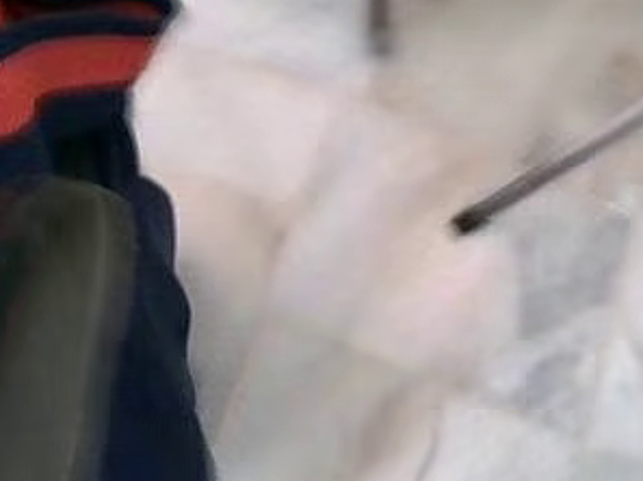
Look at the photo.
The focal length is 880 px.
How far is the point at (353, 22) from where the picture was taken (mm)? 1005
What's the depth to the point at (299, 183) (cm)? 93.2
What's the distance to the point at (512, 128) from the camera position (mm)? 992
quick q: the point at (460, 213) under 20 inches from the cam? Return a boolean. false
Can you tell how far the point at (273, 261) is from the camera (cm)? 90.4
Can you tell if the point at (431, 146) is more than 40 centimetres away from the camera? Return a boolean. true
